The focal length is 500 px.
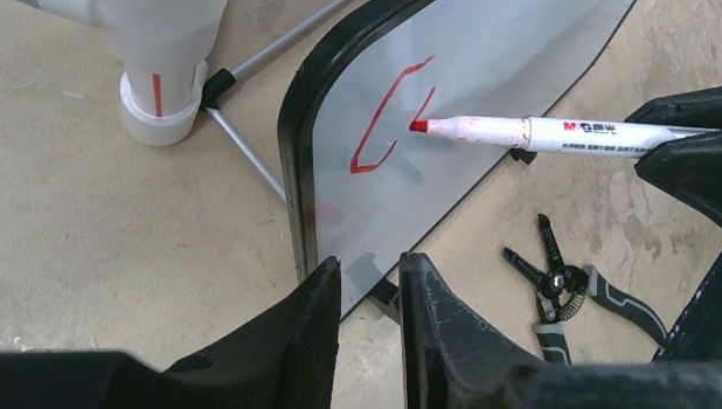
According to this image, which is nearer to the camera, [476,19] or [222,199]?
[476,19]

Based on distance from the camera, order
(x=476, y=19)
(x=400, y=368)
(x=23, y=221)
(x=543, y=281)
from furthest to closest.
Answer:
1. (x=543, y=281)
2. (x=400, y=368)
3. (x=23, y=221)
4. (x=476, y=19)

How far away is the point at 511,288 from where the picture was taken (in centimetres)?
34.3

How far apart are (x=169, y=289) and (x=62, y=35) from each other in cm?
14.0

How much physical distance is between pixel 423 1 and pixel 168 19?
2.45 inches

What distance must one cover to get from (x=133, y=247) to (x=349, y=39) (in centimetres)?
21.3

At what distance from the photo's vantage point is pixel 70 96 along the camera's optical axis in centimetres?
26.1

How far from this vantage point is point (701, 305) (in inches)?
16.18

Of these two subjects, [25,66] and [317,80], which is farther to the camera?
[25,66]

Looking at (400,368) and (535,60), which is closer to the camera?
(535,60)

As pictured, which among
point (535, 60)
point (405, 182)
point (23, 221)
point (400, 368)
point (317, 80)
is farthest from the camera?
point (400, 368)

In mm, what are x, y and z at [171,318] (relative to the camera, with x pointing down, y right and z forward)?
(57, -95, 265)

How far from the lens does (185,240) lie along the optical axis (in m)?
0.272

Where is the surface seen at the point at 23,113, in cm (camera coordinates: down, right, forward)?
(-4.4, -16.2, 25.3)

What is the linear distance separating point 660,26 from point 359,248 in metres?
0.430

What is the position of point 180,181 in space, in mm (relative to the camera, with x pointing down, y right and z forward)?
(-12, -95, 274)

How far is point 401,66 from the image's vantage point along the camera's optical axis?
10.7 cm

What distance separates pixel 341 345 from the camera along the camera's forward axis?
0.295 metres

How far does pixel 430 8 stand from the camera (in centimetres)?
9.9

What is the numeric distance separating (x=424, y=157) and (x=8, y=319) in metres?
0.205

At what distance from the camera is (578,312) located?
0.362 metres

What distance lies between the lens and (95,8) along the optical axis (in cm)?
11.9

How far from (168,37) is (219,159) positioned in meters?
0.156
